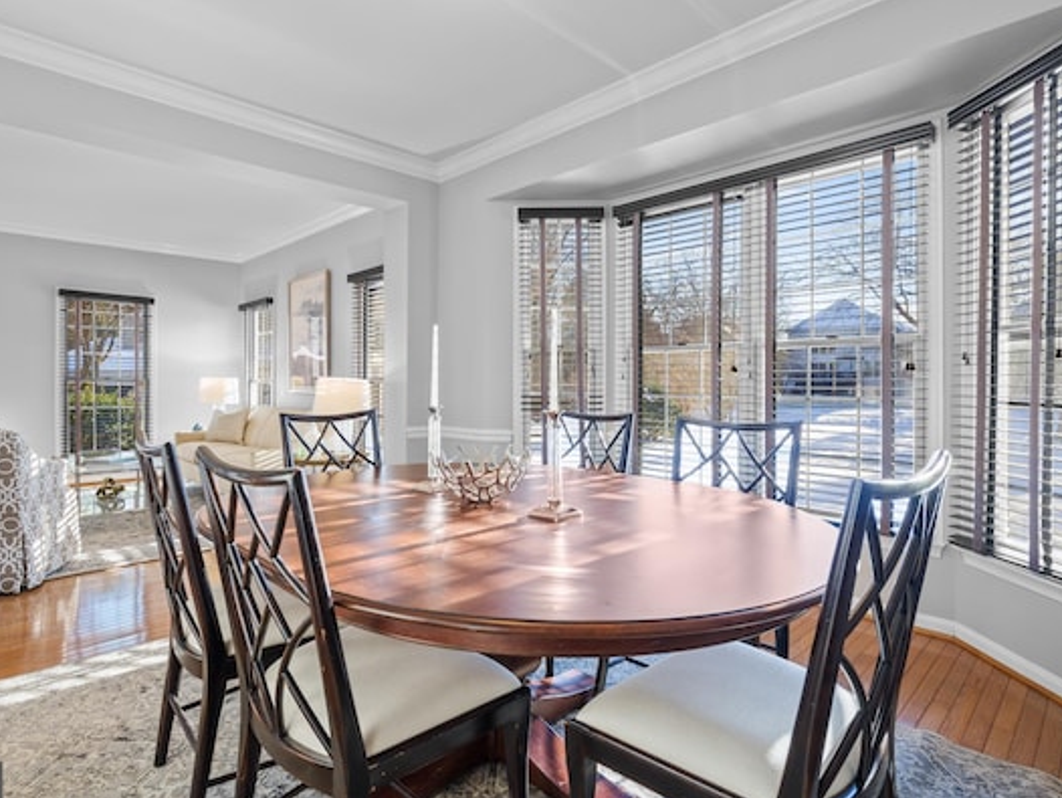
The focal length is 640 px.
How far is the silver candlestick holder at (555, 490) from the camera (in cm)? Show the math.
Edges: (557, 409), (538, 521)
True size ≈ 31.7 cm
Size in the image = √((557 − 538)² + (521 − 409)²) = 114 px
Distance = focal length × true size / size in the image = 640 × 31.7 / 114 = 178.0 cm
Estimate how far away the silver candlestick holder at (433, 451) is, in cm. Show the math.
Edges: (431, 404), (435, 487)
True size ≈ 27.4 cm
Size in the image = √((435 − 431)² + (487 − 404)²) = 83 px
Distance = focal length × true size / size in the image = 640 × 27.4 / 83 = 211.3 cm
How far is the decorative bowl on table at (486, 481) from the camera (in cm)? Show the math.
Edges: (437, 469), (527, 463)
True size ≈ 27.4 cm
Size in the image = √((527 − 437)² + (469 − 463)²) = 90 px
Distance = focal length × true size / size in the image = 640 × 27.4 / 90 = 194.8 cm
